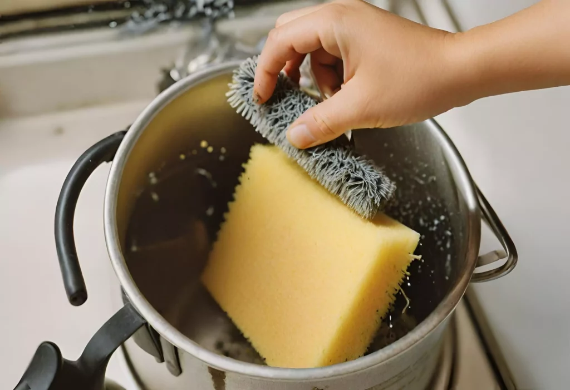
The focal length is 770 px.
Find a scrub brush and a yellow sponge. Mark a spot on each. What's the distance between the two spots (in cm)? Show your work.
Scrub brush: at (316, 158), depth: about 42.8 cm
Yellow sponge: at (303, 266), depth: about 45.1 cm
Gap across the image: about 6.3 cm
Depth gap = 45.1 - 42.8 = 2.3 cm
Distance = sqrt(gap across the image^2 + depth gap^2) = sqrt(6.3^2 + 2.3^2) = 6.7 cm
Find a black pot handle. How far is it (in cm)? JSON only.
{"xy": [68, 213], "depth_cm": 41.2}
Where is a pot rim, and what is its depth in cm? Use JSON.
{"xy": [254, 368], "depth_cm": 36.1}
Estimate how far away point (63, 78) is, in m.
0.571
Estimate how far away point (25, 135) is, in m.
0.573
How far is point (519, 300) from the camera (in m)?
0.489
